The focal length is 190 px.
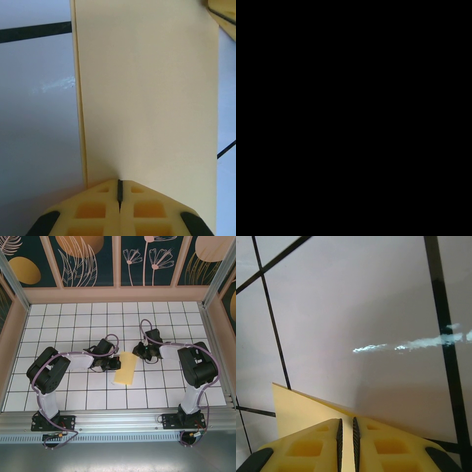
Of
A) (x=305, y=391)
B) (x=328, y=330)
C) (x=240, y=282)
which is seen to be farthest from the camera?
(x=240, y=282)

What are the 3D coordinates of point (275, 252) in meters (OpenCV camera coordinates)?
(-0.046, -0.059, 0.110)

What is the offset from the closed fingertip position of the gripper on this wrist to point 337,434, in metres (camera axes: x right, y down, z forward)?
(-0.004, -0.004, -0.016)

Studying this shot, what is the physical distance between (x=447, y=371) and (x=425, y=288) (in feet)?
0.097

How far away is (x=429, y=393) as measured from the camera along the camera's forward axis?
0.242 feet

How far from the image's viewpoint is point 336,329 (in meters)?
0.094

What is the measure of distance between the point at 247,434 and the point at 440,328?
0.207 meters

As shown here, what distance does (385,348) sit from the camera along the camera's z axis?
0.081 m

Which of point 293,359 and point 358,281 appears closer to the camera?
point 358,281

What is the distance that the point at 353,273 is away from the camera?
83 millimetres

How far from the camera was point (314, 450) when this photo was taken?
0.228ft

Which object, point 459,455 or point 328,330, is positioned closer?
point 459,455

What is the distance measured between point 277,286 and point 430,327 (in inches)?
3.61

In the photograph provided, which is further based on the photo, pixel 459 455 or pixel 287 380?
pixel 287 380

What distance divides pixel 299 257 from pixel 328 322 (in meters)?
0.037

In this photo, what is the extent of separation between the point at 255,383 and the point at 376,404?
0.114 meters

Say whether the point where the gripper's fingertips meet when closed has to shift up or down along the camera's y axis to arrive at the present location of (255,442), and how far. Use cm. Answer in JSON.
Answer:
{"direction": "down", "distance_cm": 5.2}

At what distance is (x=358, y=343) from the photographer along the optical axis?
88 millimetres

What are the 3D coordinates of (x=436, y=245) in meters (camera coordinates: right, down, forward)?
(0.026, -0.034, 0.063)

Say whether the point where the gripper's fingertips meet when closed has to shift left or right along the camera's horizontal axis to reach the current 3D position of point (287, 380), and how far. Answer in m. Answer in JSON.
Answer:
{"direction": "left", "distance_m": 0.041}

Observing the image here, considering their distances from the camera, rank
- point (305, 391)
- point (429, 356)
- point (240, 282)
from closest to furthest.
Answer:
point (429, 356) → point (305, 391) → point (240, 282)

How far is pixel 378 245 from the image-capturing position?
0.074 meters

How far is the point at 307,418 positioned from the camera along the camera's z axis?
0.404ft

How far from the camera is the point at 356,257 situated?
80 millimetres

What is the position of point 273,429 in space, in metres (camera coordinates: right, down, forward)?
(-0.066, 0.062, 0.154)

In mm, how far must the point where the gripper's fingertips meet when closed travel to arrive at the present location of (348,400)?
13
